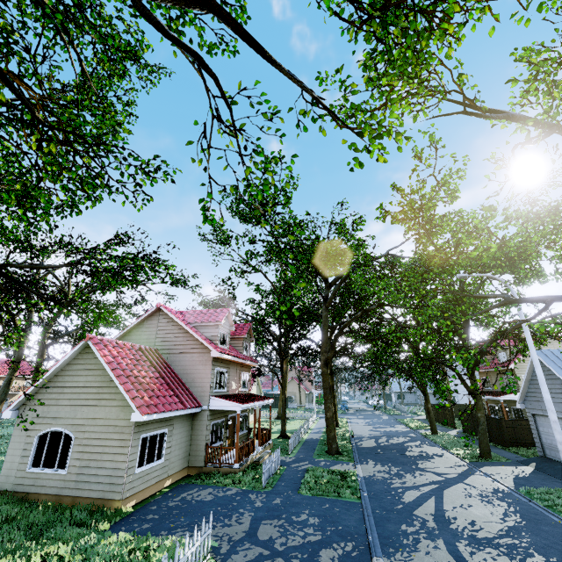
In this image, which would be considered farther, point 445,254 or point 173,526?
point 445,254

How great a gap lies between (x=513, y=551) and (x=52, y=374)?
725 inches

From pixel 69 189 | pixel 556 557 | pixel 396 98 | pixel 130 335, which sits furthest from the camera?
pixel 130 335

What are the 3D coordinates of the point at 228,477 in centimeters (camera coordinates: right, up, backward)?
(-266, -999, -1430)

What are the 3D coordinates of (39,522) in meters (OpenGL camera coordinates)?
(-7.80, -7.77, -9.05)

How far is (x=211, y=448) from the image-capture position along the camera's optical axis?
15406mm

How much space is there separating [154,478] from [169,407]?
296 centimetres

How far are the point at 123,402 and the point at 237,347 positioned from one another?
11.1 m

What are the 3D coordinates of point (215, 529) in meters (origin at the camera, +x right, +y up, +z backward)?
(-2.18, -8.25, -9.34)

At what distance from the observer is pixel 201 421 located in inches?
625

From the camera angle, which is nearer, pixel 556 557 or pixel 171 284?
pixel 556 557

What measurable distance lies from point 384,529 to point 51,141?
14.8m

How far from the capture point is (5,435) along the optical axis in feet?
87.9

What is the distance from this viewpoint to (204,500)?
11.6 m

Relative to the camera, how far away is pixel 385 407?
60.2m

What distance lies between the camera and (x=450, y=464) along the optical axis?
17.7 meters

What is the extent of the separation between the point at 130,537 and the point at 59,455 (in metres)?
5.84

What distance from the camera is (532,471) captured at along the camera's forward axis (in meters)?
15.8

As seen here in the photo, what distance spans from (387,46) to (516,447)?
2816cm

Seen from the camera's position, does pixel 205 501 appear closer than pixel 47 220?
No

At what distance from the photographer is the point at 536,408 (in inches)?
705

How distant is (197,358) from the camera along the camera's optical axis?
56.5 ft

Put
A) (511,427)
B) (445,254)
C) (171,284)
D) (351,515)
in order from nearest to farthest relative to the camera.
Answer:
(351,515)
(445,254)
(511,427)
(171,284)
